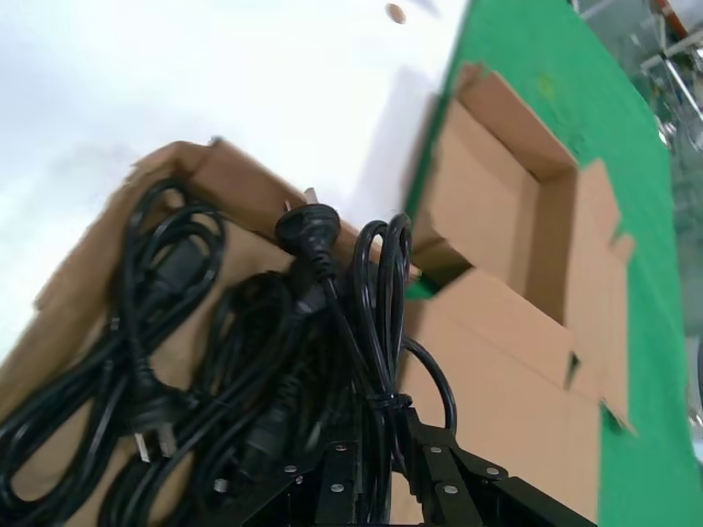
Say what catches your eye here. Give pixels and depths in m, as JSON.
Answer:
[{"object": "empty box", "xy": [494, 208], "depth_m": 0.502}]

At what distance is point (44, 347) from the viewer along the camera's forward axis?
20.9cm

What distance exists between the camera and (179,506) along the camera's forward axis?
0.242 m

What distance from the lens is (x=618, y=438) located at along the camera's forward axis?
52.7cm

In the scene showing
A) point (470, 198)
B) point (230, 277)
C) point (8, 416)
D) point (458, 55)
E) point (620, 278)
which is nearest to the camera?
point (8, 416)

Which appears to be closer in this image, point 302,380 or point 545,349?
point 302,380

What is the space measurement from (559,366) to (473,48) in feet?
1.388

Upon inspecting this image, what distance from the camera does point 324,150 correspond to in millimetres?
385

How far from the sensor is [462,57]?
549 mm

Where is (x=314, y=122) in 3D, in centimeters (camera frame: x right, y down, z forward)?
(-3.5, -12.9, 38.6)

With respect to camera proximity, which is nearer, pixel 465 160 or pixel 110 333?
pixel 110 333

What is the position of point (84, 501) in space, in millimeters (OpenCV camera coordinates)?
(-135, 118, 213)

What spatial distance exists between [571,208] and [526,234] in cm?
6.0

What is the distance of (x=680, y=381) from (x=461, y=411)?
21.49 inches

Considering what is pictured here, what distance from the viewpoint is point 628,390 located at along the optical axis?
22.54 inches

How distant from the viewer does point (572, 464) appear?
0.376m

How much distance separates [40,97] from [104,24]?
0.076 meters

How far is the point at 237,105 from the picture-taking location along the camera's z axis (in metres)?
0.344
